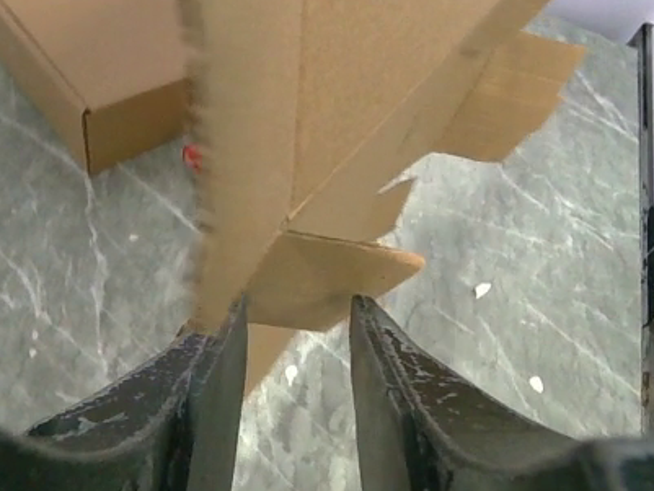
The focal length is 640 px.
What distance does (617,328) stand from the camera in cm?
45.7

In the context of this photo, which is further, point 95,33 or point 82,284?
point 95,33

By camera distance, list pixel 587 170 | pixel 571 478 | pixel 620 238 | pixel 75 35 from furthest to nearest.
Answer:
pixel 587 170 → pixel 620 238 → pixel 75 35 → pixel 571 478

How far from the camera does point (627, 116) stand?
599mm

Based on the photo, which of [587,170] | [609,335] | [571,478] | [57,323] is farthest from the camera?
[587,170]

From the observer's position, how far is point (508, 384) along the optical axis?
40.9cm

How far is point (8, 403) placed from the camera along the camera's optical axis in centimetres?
33.0

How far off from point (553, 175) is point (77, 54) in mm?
374

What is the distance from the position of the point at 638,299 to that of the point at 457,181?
0.517 feet

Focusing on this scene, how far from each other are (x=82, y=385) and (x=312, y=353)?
132 mm

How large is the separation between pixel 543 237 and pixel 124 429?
44.9 centimetres

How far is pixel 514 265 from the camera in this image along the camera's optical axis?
0.47 metres

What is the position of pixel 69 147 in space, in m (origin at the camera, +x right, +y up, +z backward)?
(-0.172, 0.065, -0.418)

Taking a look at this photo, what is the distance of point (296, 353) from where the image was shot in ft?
1.27

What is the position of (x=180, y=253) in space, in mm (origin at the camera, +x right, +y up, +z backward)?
(-94, -5, -404)

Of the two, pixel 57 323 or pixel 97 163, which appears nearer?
pixel 57 323

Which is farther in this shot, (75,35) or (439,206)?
(439,206)

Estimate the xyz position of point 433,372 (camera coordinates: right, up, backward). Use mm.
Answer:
(18, -21, -107)

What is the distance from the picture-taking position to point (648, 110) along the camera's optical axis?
613 mm

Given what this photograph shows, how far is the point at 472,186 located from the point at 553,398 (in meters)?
0.17

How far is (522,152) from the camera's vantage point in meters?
0.54

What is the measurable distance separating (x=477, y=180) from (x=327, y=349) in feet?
0.65

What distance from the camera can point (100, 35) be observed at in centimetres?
40.8
